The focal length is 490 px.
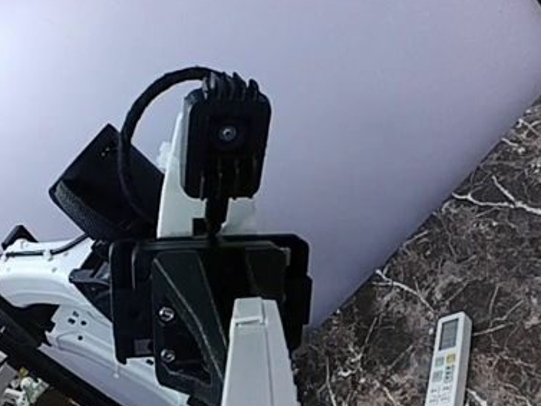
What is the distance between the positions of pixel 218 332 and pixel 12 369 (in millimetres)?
815

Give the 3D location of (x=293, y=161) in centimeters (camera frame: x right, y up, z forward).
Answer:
(3.2, 5.9, 69.4)

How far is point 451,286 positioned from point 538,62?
1.427 ft

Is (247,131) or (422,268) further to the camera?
(422,268)

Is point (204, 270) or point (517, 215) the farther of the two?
point (517, 215)

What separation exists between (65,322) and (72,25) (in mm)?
388

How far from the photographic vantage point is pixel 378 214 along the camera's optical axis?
734mm

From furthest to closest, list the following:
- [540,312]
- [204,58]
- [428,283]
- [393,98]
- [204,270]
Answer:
[393,98] → [204,58] → [428,283] → [540,312] → [204,270]

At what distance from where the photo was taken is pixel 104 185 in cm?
28.4

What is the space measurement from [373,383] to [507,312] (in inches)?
7.07

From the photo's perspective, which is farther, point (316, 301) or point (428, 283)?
point (316, 301)

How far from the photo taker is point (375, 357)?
579mm

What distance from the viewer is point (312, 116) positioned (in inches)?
26.90

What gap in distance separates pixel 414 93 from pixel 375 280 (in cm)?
28.1

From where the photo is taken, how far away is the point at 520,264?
19.60 inches

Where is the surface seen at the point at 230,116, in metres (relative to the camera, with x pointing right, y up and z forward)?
(-0.017, 0.036, 0.203)

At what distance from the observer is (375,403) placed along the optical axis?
1.707 feet

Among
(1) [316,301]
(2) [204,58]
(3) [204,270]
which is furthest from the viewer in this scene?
(1) [316,301]

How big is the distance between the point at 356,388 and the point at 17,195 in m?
0.531

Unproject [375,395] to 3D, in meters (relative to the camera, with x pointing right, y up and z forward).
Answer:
(0.123, -0.220, 0.529)

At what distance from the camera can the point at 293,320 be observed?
25.3 cm

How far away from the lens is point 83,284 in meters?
0.359

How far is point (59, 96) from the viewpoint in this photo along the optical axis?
62.1 cm
